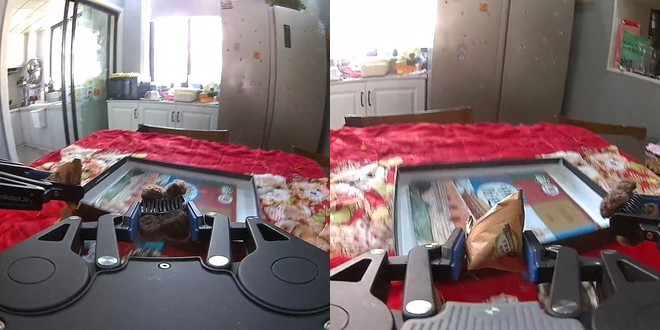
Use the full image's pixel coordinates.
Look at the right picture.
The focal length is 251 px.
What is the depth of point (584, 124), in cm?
97.6
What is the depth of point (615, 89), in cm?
127.3
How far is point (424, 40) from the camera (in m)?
1.902
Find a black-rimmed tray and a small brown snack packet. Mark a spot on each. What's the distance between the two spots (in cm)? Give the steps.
Black-rimmed tray: pixel (475, 165), depth ≈ 44.1 cm
Small brown snack packet: pixel (497, 235), depth ≈ 13.1 cm
Gap across the image ≈ 6.0 cm
Depth gap = 44.1 - 13.1 = 31.0 cm
Straight-line distance = sqrt(gap across the image^2 + depth gap^2) = sqrt(6.0^2 + 31.0^2) = 31.6 cm
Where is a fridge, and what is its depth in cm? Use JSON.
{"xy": [505, 38], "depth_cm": 138.2}
